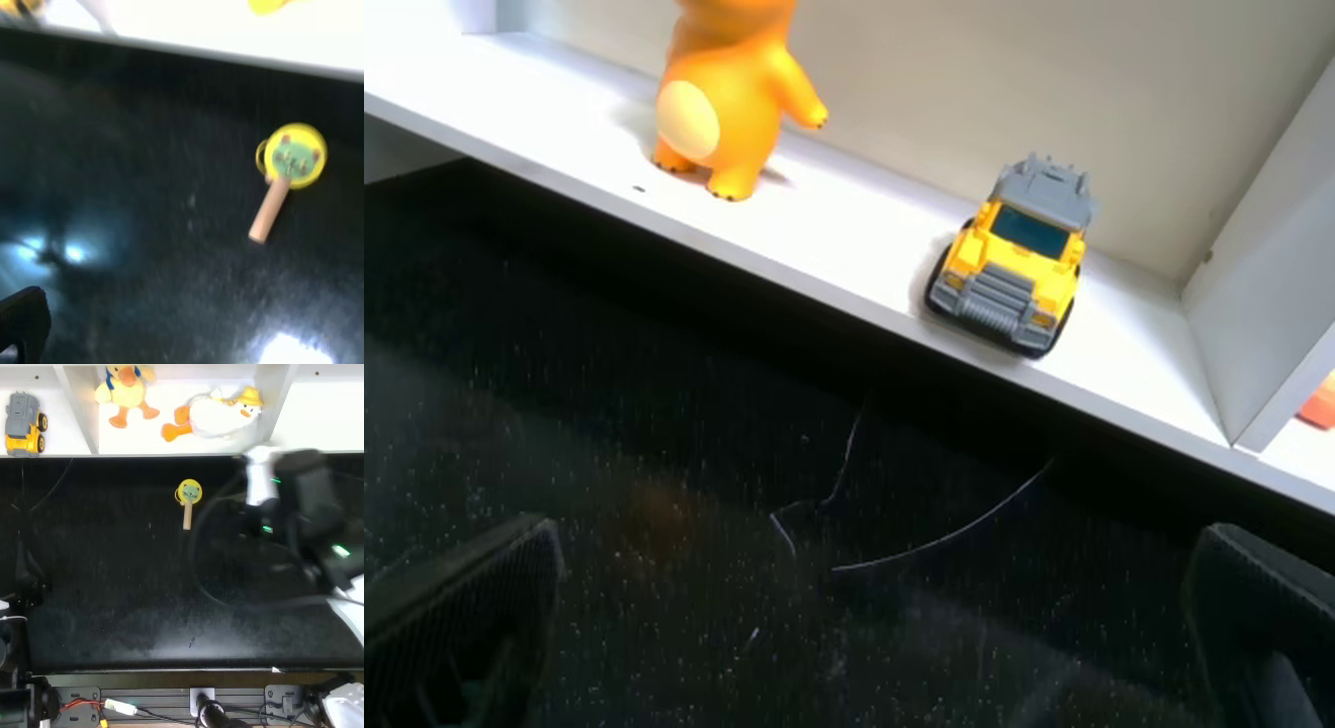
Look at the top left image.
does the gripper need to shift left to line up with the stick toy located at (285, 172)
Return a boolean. false
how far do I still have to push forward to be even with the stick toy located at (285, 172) Something like 0.186 m.
